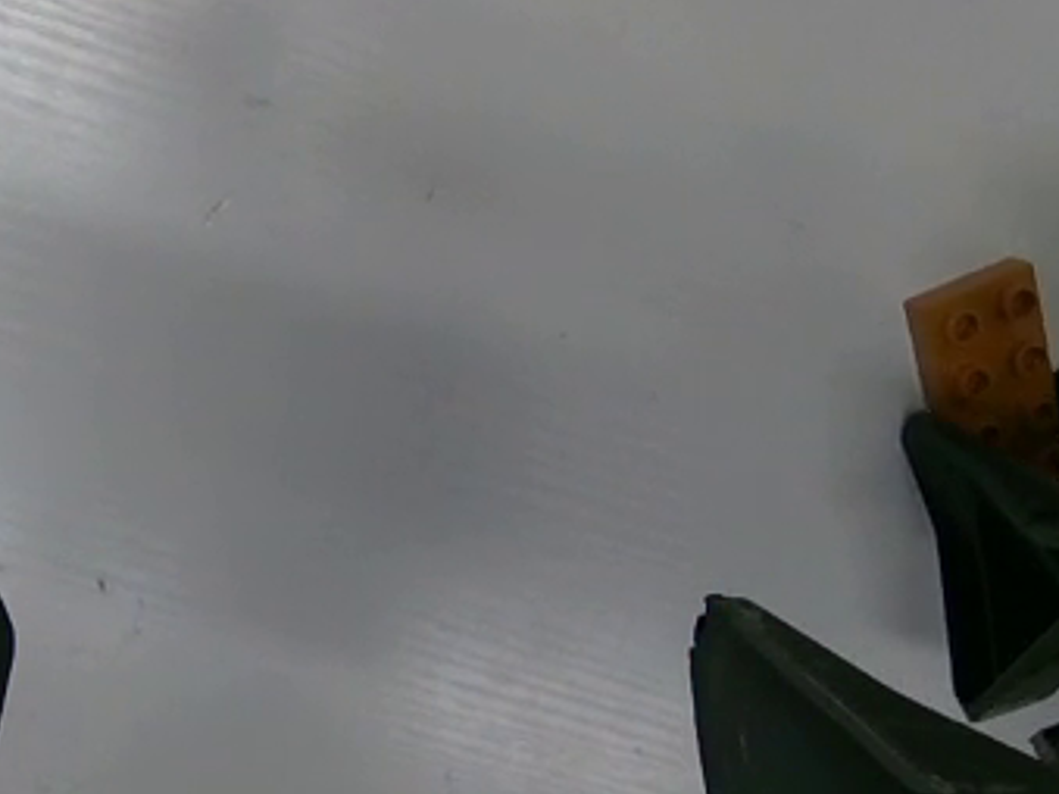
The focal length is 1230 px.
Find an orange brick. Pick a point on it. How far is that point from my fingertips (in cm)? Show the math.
Where the fingertips would meet: pixel (331, 621), depth ≈ 14.9 cm
Orange brick: pixel (976, 329), depth ≈ 31.5 cm
Forward = object depth - fingertip depth = 31.5 - 14.9 = 16.6 cm
Right of the fingertips ≈ 16.0 cm
Down from the fingertips ≈ -5.6 cm
Total distance = √(forward² + right² + down²) = √(16.6² + 16.0² + (-5.6)²) = 23.7 cm
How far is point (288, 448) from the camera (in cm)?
30.7
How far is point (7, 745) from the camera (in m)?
0.32
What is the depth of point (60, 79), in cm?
27.2
